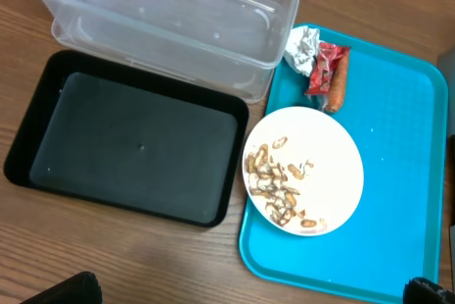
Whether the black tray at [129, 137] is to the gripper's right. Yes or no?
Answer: no
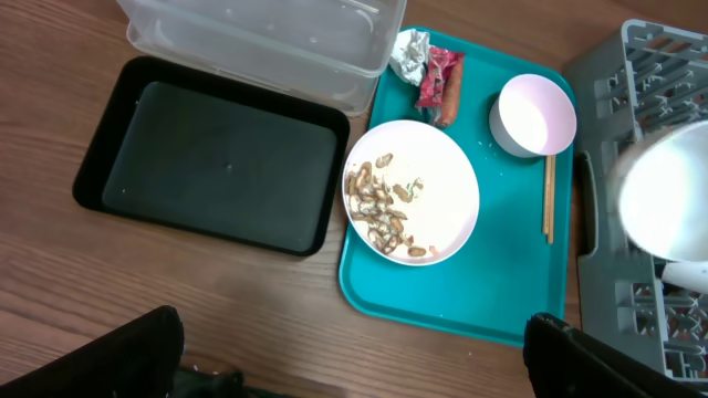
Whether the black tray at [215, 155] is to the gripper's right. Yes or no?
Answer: no
